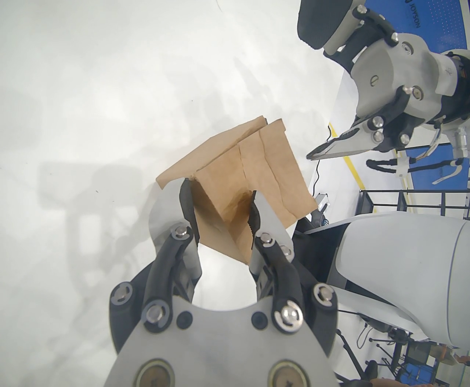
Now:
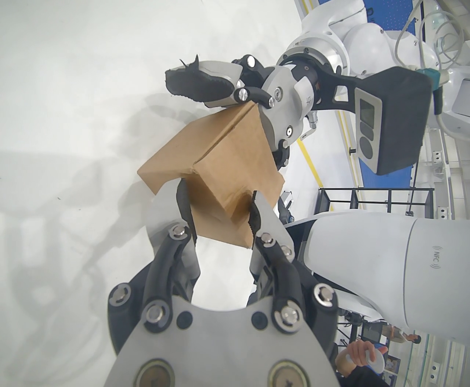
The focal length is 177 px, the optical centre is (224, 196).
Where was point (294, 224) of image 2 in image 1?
[326, 227]
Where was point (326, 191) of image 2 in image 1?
[369, 193]
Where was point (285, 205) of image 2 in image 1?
[320, 208]
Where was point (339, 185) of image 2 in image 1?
[384, 187]
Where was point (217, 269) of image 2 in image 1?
[237, 265]
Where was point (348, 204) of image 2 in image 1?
[394, 208]
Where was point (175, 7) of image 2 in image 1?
[195, 19]
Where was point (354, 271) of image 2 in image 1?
[392, 279]
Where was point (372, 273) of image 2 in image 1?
[412, 282]
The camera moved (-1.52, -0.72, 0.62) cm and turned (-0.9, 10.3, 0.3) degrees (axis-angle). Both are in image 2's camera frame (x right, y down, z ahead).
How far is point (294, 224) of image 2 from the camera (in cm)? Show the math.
In image 1: (326, 227)
Lens distortion: small
Corrected for the turn = (326, 227) rotated by (0.9, -10.3, -0.3) degrees = (287, 221)
Parallax in x = 287 - 294 = -7 px, too small to triangulate
Depth ≈ 63.6 cm
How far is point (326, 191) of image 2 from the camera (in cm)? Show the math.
In image 1: (369, 193)
Lens distortion: too large to triangulate
Depth ≈ 235.3 cm
